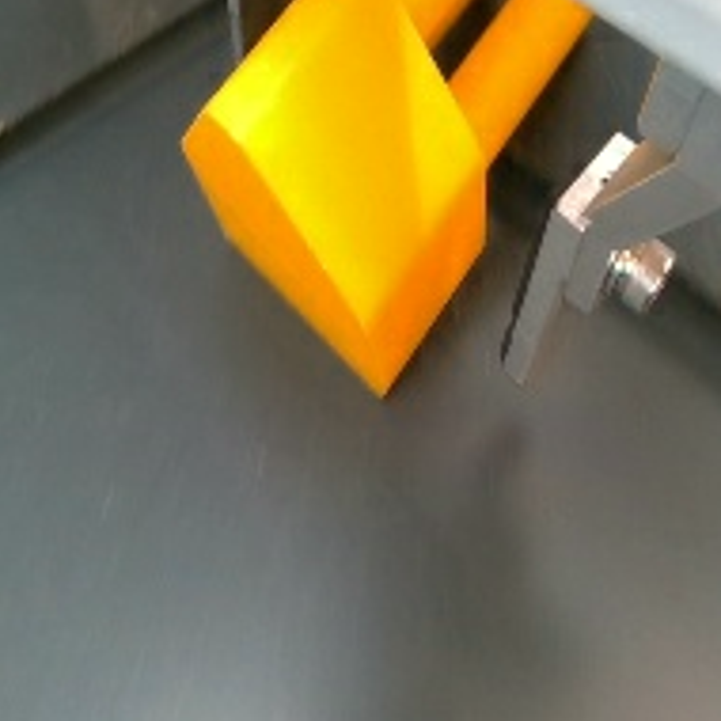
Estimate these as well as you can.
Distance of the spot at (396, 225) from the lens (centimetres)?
That's 12.6 cm.

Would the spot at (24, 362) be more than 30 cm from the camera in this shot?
No

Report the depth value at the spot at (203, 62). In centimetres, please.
The depth is 21.2 cm.

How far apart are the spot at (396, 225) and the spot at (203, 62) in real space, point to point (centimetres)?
Roughly 12.4 cm.

